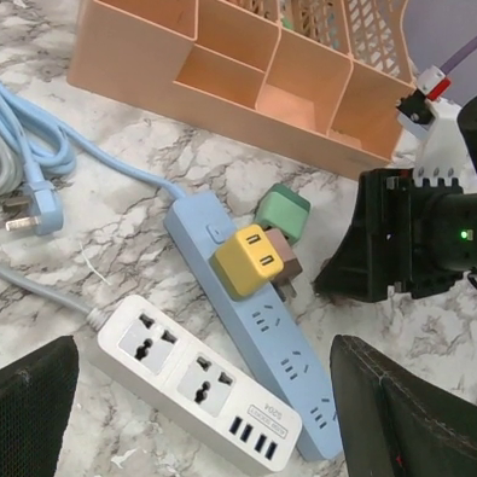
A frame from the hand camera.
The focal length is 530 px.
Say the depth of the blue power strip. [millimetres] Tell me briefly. It's about 399 mm away.
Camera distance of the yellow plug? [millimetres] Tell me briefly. About 367 mm.
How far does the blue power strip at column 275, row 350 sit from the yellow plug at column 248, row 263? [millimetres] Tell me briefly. ~76 mm
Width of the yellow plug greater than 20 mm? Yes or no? yes
